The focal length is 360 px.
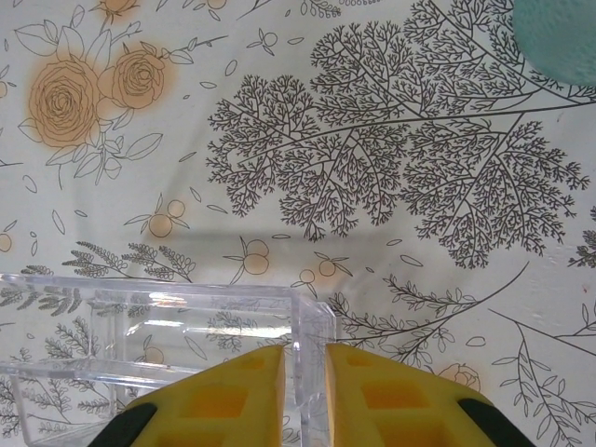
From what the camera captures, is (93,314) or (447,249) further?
(93,314)

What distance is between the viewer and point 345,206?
14.6 centimetres

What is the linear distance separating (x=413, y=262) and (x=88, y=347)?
156mm

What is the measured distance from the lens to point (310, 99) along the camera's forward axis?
5.81 inches

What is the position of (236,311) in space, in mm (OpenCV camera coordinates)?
(-28, 38, 158)

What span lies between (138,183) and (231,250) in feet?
0.177

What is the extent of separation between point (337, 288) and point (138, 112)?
0.118m

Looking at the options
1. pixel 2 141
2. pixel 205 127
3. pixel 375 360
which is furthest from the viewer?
pixel 2 141

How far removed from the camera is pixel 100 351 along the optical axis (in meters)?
0.173

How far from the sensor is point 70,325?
17.5 centimetres

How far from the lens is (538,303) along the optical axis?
133 mm

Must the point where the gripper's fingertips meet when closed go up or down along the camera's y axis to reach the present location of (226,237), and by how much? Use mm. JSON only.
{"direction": "up", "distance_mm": 29}

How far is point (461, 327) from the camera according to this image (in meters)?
0.139

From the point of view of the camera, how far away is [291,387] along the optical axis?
15.2 centimetres

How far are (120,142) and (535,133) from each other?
0.172 meters

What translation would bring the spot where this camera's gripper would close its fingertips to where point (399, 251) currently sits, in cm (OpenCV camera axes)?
(3.8, -2.4, 4.9)

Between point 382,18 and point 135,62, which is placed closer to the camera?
point 382,18

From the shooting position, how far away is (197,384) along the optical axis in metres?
0.070

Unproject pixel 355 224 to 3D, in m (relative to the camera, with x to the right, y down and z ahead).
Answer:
(0.022, 0.001, 0.146)

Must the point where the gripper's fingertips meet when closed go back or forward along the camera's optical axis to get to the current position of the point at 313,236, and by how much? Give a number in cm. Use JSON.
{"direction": "forward", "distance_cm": 5.6}

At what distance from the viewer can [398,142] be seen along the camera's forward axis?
141 millimetres

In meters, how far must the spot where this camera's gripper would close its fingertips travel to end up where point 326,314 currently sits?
0.057

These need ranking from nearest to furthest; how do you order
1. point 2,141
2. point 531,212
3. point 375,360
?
1. point 375,360
2. point 531,212
3. point 2,141

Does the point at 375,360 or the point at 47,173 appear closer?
the point at 375,360

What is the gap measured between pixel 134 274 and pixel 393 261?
0.381ft

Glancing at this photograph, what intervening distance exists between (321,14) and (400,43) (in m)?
0.034

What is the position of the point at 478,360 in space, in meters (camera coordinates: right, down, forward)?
(0.068, 0.053, 0.138)
